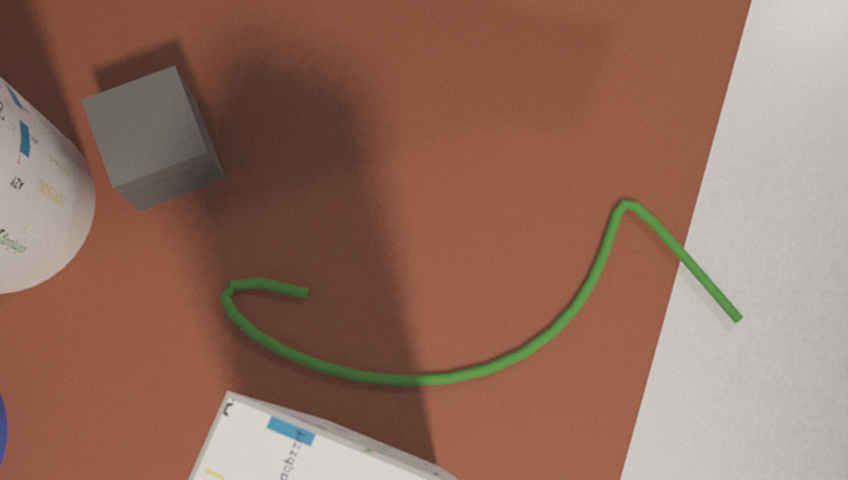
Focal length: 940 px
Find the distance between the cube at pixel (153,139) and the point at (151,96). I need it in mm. Approx. 14 millimeters.
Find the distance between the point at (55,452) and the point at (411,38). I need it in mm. Approx. 185 millimeters.
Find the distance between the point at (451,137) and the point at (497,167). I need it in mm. Approx. 19 millimeters.
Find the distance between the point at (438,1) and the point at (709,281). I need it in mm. Approx. 137 millimeters.
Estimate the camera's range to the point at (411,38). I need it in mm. Approx. 338 millimeters.
